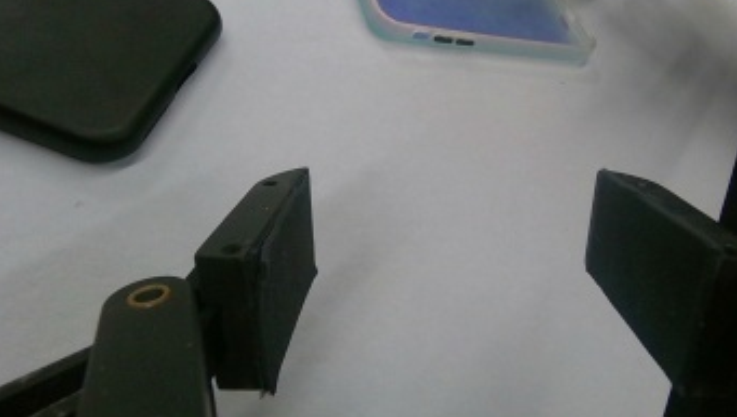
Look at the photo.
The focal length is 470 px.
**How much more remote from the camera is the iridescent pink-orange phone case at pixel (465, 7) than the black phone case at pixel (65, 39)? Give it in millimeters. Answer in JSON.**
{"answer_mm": 104}

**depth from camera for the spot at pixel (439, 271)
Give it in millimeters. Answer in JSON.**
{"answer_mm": 167}

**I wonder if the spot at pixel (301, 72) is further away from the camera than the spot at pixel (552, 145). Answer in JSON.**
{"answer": false}

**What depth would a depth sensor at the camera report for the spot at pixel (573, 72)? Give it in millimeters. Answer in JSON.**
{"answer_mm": 263}

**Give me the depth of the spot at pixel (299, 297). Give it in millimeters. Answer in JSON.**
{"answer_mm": 95}

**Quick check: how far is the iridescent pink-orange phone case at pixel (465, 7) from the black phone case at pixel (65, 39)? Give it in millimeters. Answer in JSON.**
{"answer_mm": 189}

